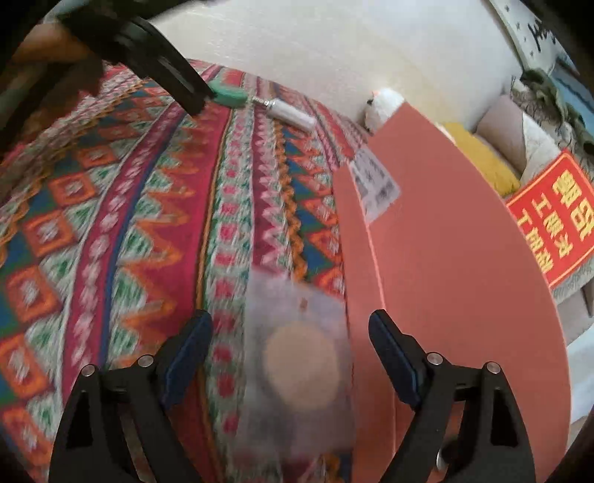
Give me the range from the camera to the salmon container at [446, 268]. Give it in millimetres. 114 millimetres or so.
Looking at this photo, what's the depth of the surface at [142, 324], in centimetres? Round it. It's 10 centimetres away.
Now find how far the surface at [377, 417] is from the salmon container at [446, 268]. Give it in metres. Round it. That's roughly 0.10 metres.
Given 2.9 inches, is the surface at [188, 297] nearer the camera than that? No
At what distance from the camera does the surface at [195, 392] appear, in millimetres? That's 91 millimetres.
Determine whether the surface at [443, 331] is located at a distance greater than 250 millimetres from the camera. No
